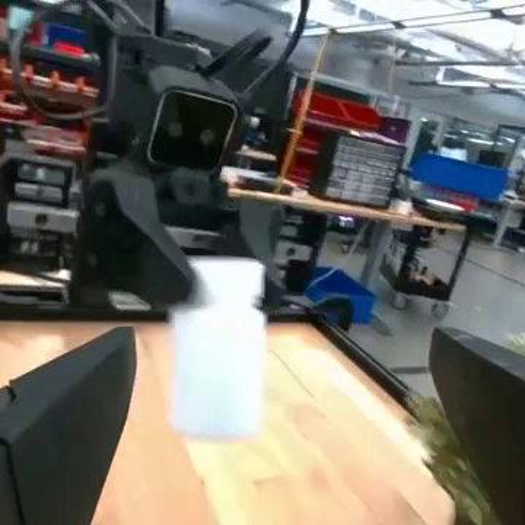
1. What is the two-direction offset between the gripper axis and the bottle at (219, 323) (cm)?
It's 1.7cm left and 3.3cm down in the gripper's frame.
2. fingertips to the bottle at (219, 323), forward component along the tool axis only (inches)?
About 2.9in, forward only.
